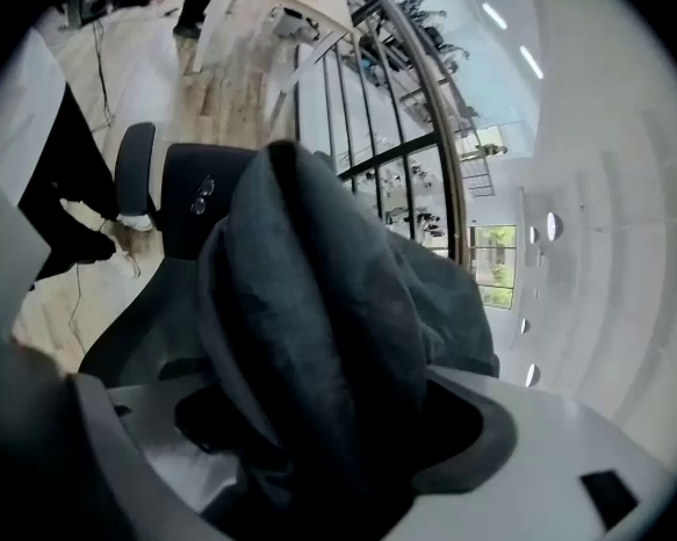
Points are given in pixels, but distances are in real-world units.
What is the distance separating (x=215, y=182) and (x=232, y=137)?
0.623 meters

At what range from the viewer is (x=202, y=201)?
50.2cm

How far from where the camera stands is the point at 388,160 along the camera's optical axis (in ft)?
2.719

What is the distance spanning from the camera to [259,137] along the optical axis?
945 mm

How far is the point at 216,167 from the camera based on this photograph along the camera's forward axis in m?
0.522

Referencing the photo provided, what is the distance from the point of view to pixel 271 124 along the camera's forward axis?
0.977m

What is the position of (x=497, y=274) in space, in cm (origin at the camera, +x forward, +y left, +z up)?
(581.3, -661.3, -13.7)

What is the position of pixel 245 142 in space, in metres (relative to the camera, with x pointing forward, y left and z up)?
(0.895, 0.585, 0.810)

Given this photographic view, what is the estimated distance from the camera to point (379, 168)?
0.890m

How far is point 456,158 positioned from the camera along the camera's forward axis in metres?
0.601

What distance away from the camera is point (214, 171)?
1.697 feet

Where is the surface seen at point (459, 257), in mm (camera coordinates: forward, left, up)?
(665, -517, 59)

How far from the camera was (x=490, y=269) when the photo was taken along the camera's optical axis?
608.6 centimetres
